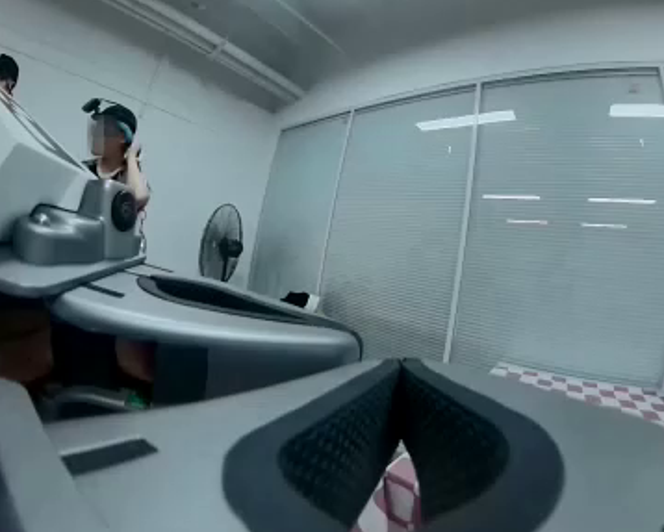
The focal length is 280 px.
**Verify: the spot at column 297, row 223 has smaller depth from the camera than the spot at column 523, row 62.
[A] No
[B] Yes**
[A]

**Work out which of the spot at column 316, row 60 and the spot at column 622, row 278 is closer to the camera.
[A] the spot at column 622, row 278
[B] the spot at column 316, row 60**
[A]

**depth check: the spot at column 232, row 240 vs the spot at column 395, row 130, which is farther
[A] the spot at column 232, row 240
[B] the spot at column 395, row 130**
[A]

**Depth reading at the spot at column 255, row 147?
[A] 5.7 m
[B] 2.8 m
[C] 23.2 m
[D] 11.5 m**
[B]

